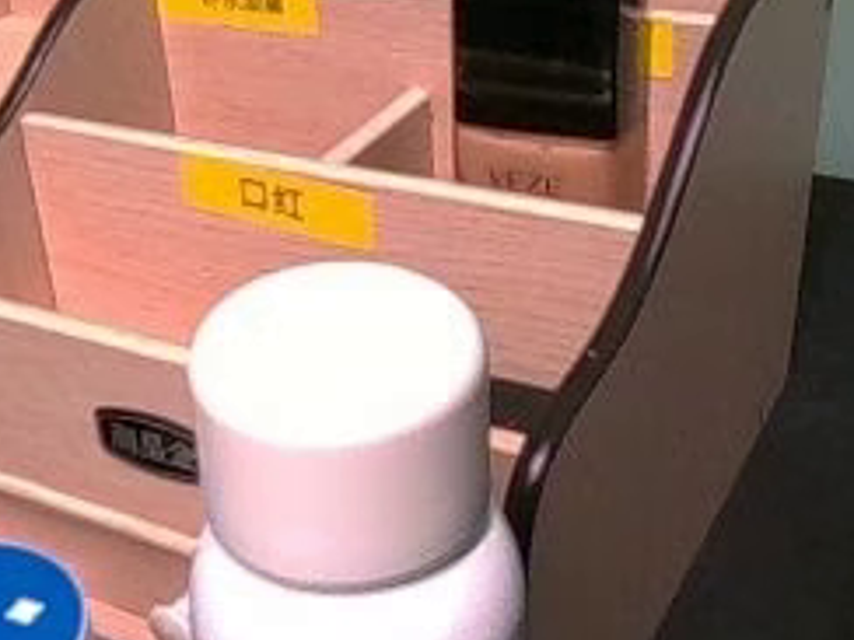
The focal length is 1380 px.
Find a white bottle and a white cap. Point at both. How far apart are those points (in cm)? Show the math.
White bottle: pixel (355, 589), depth ≈ 16.0 cm
White cap: pixel (341, 382), depth ≈ 15.6 cm
Difference in the image plane ≈ 2.4 cm
Depth difference = 16.0 - 15.6 = 0.4 cm
Total distance = √(difference in the image plane² + depth difference²) = √(2.4² + 0.4²) = 2.4 cm
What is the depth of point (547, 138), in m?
0.297
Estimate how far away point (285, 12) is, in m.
0.353
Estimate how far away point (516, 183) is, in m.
0.305
